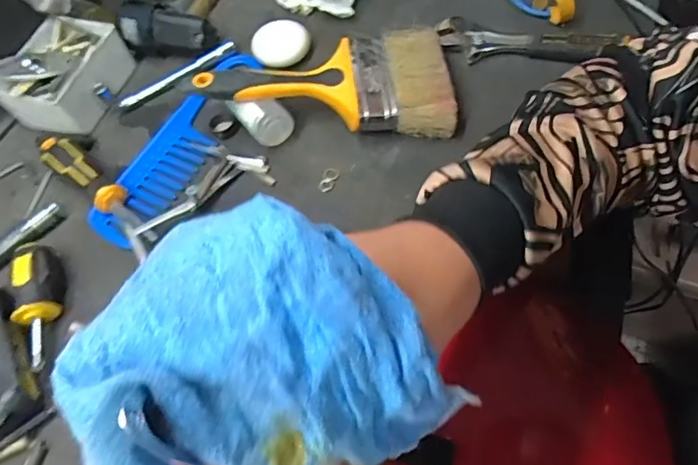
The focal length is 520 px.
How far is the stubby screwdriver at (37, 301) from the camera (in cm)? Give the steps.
Opposite edges: (37, 244), (37, 373)
Physical size across the view ≈ 9.7 cm
Size in the image = 373 − 244 = 129 px
Depth = focal length × physical size / size in the image = 520 × 9.7 / 129 = 39.1 cm
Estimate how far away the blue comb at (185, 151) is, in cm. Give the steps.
Opposite edges: (255, 59), (104, 239)
Physical size across the view ≈ 21.5 cm
Size in the image = √((255 − 104)² + (239 − 59)²) = 235 px
Depth = focal length × physical size / size in the image = 520 × 21.5 / 235 = 47.6 cm
